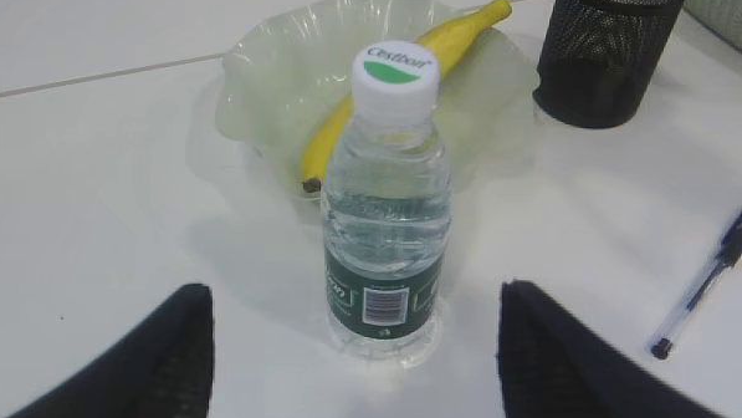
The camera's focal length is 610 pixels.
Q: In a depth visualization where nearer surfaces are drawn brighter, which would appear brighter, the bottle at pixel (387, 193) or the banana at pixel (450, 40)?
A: the bottle
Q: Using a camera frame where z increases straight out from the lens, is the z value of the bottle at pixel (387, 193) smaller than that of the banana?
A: yes
